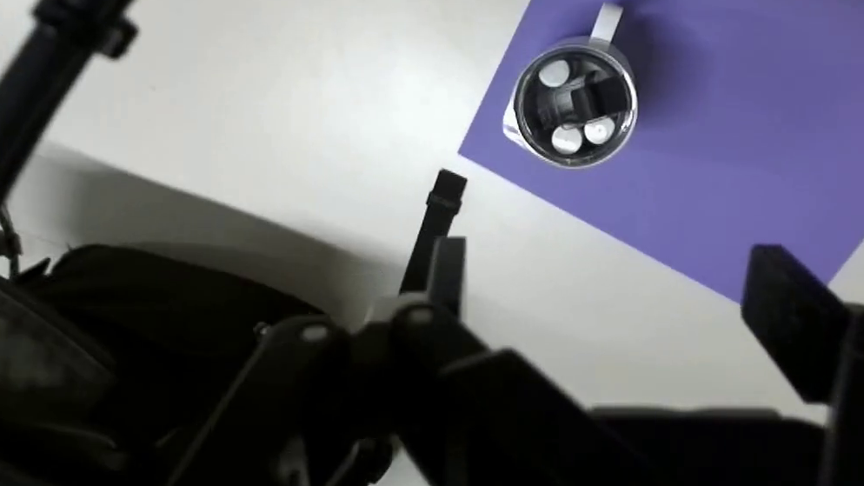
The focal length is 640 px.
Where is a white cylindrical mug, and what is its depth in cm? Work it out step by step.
Location: (574, 107)
Edge pixels: (546, 49), (622, 147)
Size in pixels = √((622 − 546)² + (147 − 49)²) = 124 px
Actual size ≈ 8.4 cm
Distance from the camera = focal length × actual size / size in pixels = 640 × 8.4 / 124 = 43.4 cm
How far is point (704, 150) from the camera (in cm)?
52.1
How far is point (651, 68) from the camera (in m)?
0.509
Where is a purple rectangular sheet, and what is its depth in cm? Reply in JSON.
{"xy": [794, 116], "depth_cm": 49.9}
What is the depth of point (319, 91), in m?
0.569
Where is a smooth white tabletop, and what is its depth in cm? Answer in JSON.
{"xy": [280, 66], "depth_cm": 56.7}
